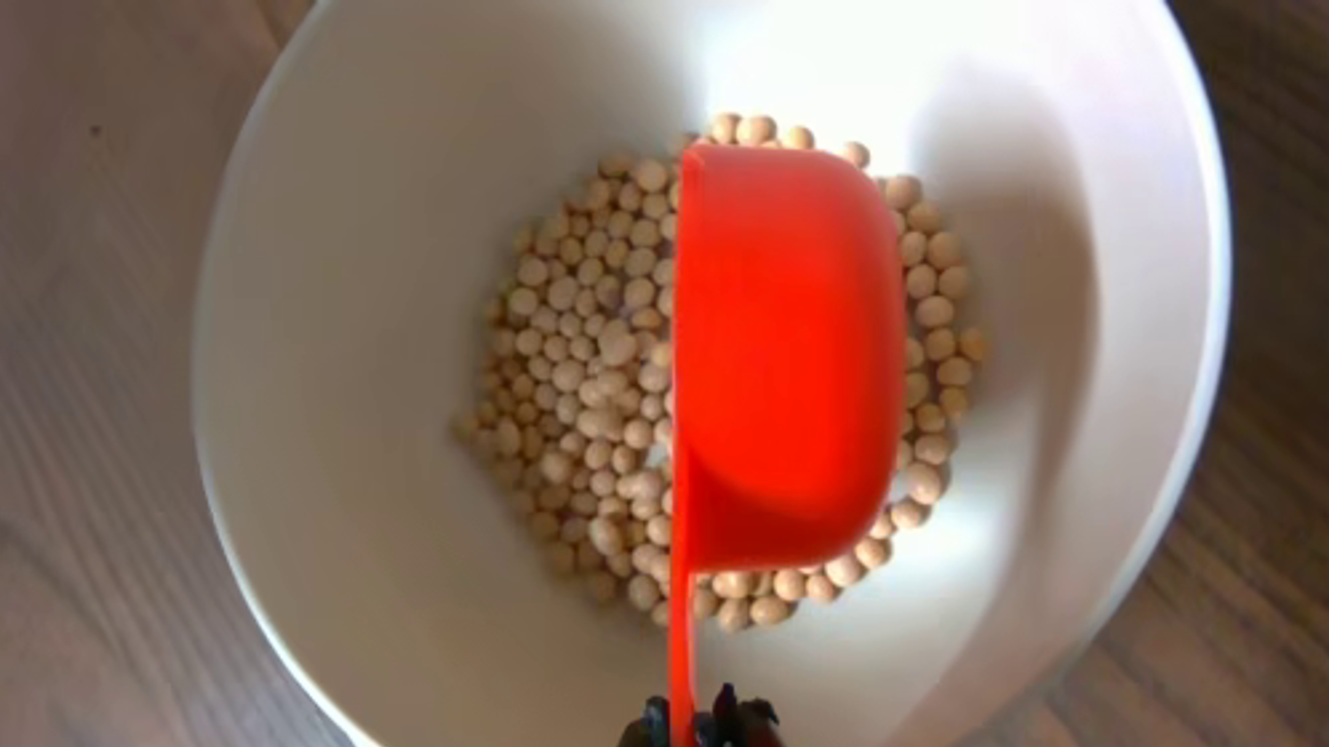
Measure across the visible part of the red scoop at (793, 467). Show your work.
Actual size: about 2.6 cm
Edges: (674, 466), (891, 468)
Size in the image = sqrt((891 - 674)^2 + (468 - 466)^2) = 217 px
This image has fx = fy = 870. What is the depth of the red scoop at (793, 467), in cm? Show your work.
Depth = focal length * actual size / size in the image = 870 * 2.6 / 217 = 10.4 cm
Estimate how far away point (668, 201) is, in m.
0.20
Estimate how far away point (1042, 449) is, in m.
0.14
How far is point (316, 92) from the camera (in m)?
0.16
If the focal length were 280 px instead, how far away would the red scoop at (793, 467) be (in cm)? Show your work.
Depth = focal length * actual size / size in the image = 280 * 2.6 / 217 = 3.4 cm
